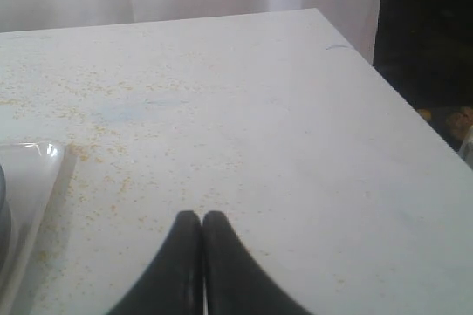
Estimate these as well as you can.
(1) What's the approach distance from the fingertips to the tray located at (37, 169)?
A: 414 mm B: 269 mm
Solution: B
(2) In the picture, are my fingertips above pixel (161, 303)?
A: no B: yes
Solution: B
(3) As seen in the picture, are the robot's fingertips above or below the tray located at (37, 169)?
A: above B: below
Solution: B
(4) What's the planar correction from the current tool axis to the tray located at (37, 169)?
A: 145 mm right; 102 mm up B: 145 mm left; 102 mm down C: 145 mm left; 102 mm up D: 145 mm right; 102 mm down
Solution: B
